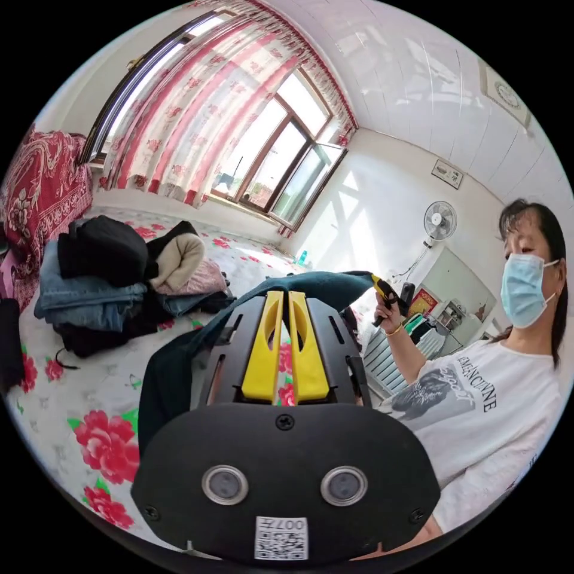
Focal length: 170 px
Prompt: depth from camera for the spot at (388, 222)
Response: 1.82 m

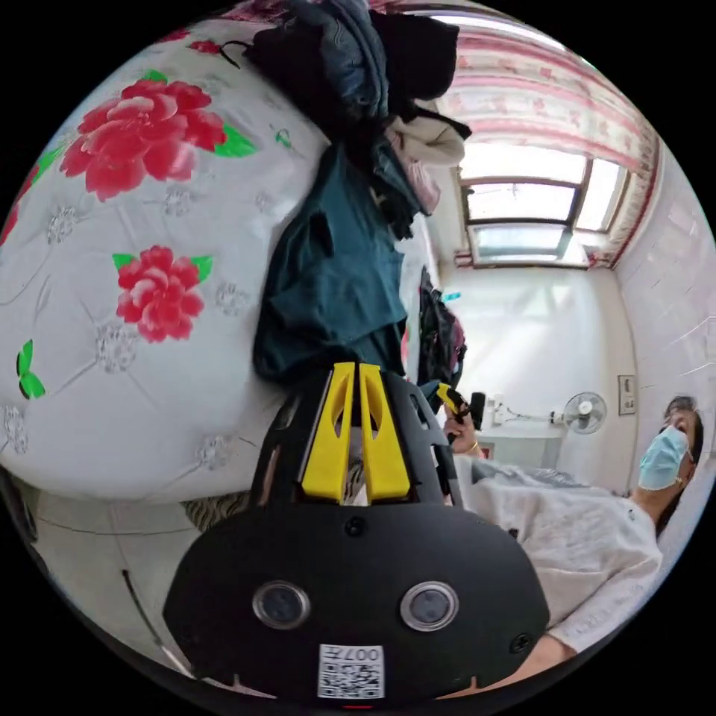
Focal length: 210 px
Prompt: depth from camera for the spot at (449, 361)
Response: 1.04 m

